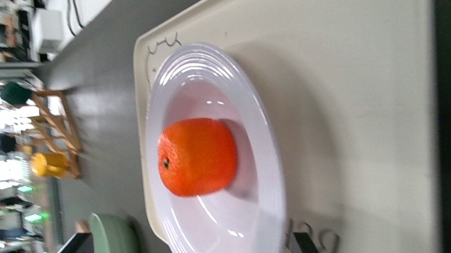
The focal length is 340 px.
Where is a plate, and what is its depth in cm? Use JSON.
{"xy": [225, 233], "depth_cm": 32.5}
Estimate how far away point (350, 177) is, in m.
0.200
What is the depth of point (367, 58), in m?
0.185
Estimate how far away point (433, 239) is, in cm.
16.4
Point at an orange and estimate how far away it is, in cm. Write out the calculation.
Pixel: (197, 150)
Endpoints: (158, 162), (236, 151)
Span in the image = sqrt((236 - 158)**2 + (162 - 151)**2) = 79 px
Actual span ~ 6.8 cm
Depth = focal length * actual span / span in the image = 340 * 6.8 / 79 = 29.3 cm
